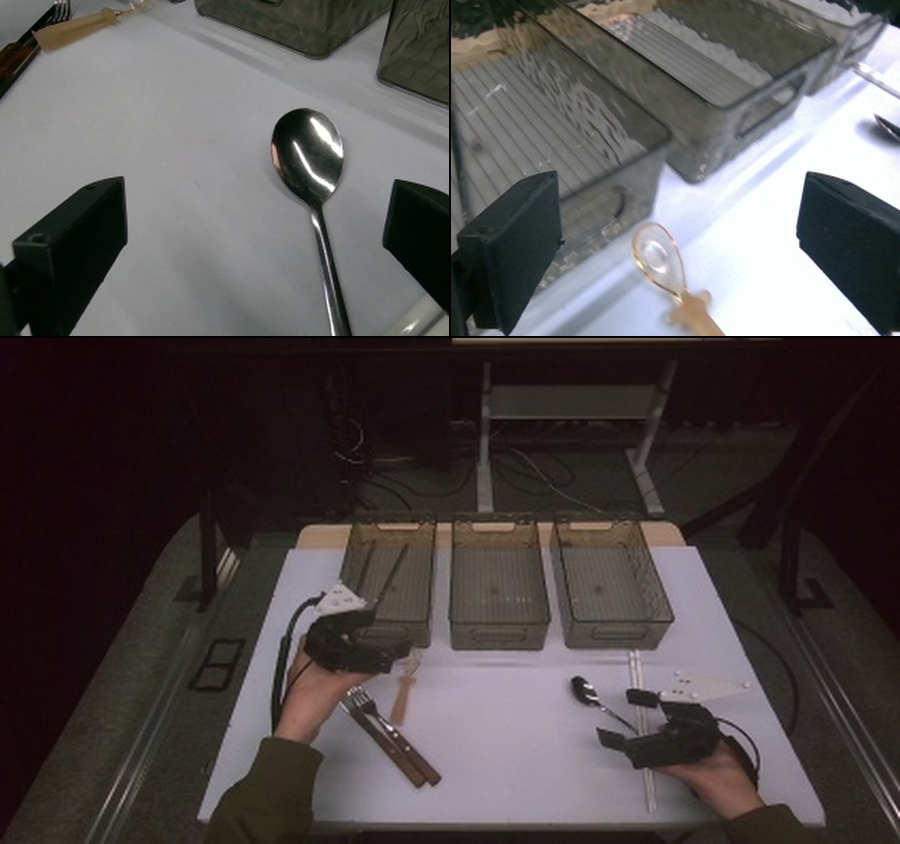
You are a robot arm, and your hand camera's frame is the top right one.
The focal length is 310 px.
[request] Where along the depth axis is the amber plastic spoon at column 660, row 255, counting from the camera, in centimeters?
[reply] 19.7 centimeters
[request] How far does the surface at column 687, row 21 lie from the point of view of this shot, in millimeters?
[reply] 356 millimeters
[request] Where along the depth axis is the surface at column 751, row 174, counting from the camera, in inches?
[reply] 10.0 inches
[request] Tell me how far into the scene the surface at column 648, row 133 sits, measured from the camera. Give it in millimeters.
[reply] 178 millimeters
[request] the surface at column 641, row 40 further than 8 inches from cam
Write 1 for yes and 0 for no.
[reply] 1
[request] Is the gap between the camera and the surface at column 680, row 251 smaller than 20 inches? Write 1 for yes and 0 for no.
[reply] 1
